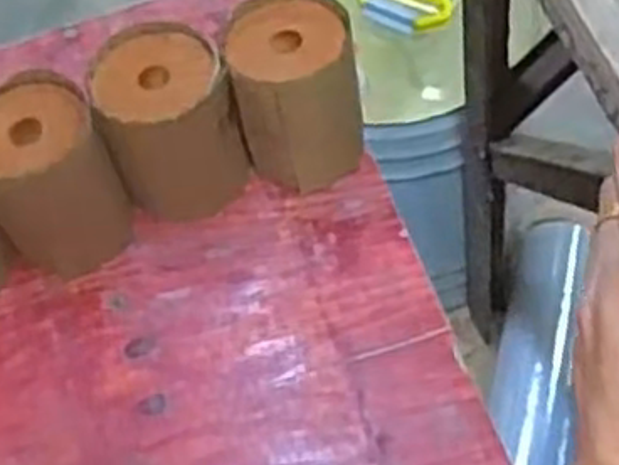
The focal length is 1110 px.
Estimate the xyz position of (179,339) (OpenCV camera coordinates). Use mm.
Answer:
(-81, 66, 695)

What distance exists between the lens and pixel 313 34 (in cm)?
67.4

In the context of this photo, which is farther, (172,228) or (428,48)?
(428,48)

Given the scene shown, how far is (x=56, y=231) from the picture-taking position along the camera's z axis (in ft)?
2.27

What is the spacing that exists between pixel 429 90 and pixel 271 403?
381 mm

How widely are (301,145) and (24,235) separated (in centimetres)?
18.0

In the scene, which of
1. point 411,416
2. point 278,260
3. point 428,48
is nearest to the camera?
point 411,416

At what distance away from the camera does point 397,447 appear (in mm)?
643

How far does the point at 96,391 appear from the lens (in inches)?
26.91

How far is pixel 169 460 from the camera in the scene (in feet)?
2.15

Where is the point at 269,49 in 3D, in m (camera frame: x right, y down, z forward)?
(-0.024, -0.111, 0.672)

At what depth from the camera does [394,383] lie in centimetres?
66.5

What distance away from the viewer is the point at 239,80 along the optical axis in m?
0.67

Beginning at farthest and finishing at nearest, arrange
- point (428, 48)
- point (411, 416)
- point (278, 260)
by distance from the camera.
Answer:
point (428, 48)
point (278, 260)
point (411, 416)

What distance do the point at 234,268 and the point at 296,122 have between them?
0.342 feet

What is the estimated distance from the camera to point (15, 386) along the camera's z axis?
691 millimetres

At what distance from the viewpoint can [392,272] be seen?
2.306 ft

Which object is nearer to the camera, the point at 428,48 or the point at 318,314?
the point at 318,314

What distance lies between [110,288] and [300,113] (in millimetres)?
168

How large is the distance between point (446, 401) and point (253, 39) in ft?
0.81

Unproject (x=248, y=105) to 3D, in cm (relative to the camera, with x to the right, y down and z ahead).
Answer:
(-3.8, -7.8, 68.2)

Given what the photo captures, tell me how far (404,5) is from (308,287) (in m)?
0.34
